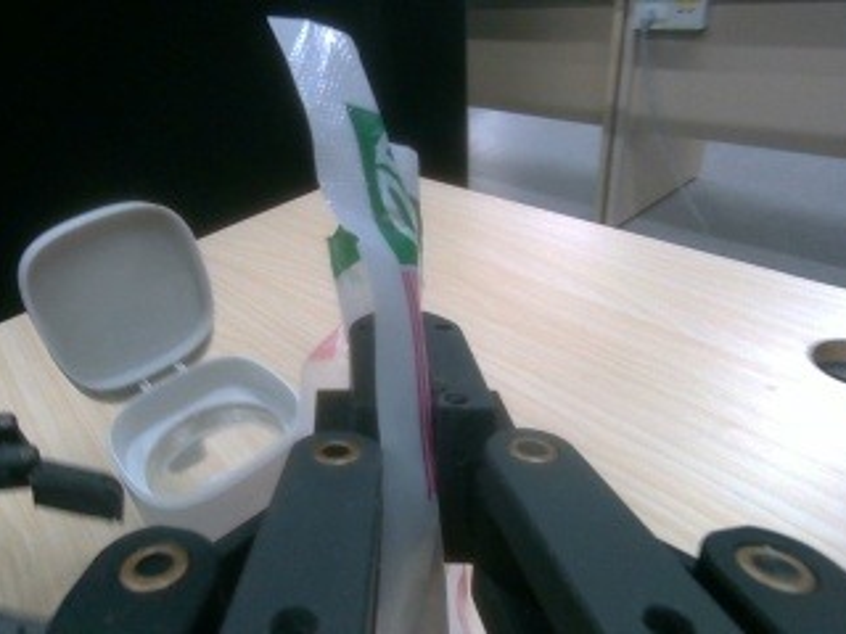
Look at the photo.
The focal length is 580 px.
* **object width the lid at (115, 283):** 7 centimetres
